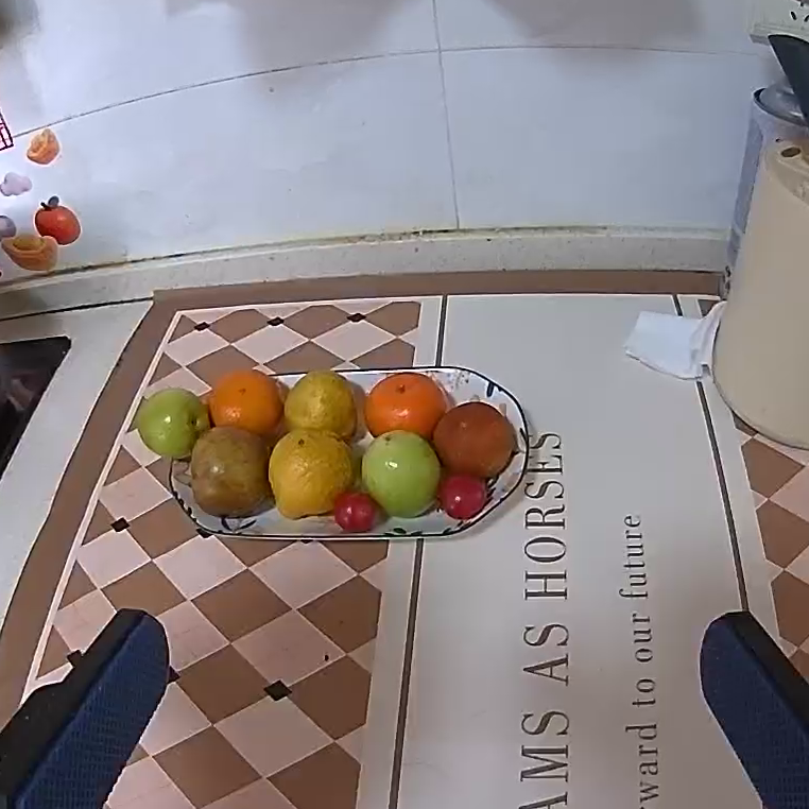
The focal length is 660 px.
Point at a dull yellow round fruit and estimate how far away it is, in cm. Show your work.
Pixel: (309, 462)
Opposite edges: (307, 431), (316, 514)
Size in pixels = √((316 − 307)² + (514 − 431)²) = 83 px
True size ≈ 5.7 cm
Distance from the camera = focal length × true size / size in pixels = 660 × 5.7 / 83 = 45.3 cm
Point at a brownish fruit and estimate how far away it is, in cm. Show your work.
Pixel: (475, 439)
Opposite edges: (446, 413), (503, 469)
Size in pixels = √((503 − 446)² + (469 − 413)²) = 80 px
True size ≈ 5.5 cm
Distance from the camera = focal length × true size / size in pixels = 660 × 5.5 / 80 = 45.4 cm
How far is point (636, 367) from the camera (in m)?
0.54
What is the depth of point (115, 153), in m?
0.56
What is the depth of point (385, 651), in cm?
40.5
